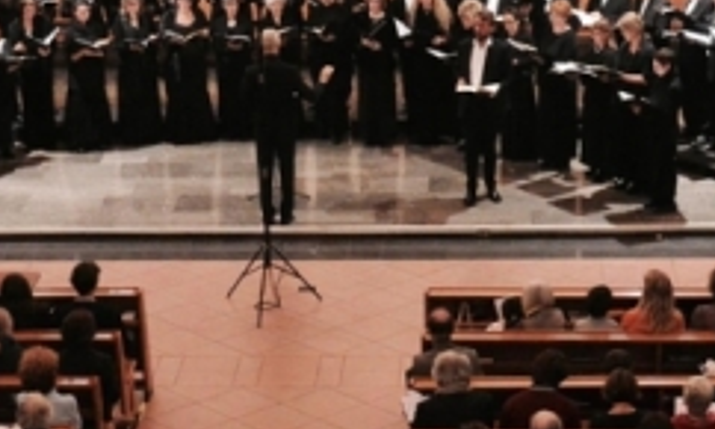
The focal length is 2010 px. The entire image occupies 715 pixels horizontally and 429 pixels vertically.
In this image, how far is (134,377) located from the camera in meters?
13.0

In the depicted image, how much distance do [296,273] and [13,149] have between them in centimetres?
519

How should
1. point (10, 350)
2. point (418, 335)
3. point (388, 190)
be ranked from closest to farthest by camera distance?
1. point (10, 350)
2. point (418, 335)
3. point (388, 190)

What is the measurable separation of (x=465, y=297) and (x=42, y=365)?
3146mm

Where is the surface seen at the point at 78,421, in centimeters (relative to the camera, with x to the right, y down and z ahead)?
(-157, 117, 1132)

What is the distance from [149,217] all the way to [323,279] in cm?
214

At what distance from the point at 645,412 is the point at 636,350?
1.85m

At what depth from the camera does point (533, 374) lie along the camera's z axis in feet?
36.8

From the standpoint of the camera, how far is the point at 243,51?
18529 millimetres

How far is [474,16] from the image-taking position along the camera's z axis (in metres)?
17.1

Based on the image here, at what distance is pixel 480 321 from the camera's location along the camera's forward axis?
13.0 m

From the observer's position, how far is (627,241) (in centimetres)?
1620

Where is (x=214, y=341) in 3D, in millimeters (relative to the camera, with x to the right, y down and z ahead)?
(-1015, 900, 14237)

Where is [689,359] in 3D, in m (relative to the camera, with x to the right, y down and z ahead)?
(1.97, 0.86, 11.87)

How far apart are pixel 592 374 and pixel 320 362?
8.72 ft

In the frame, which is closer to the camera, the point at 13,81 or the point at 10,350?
the point at 10,350

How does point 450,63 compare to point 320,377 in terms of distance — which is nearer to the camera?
point 320,377

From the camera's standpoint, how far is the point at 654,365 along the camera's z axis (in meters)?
11.9

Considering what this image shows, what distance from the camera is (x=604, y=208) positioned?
1688 cm

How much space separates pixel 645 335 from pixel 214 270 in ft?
15.7

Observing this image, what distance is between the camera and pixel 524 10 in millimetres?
18394

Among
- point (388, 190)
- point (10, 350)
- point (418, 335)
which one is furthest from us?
point (388, 190)
